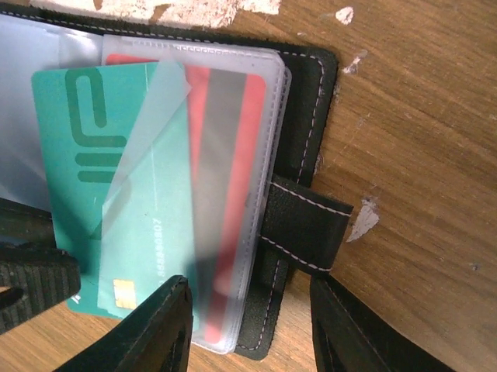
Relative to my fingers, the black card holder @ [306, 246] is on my right.
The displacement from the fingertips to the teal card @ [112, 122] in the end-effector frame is 1.7 in to the left, 1.9 in up and 0.8 in forward.
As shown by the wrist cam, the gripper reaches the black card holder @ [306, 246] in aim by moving up.
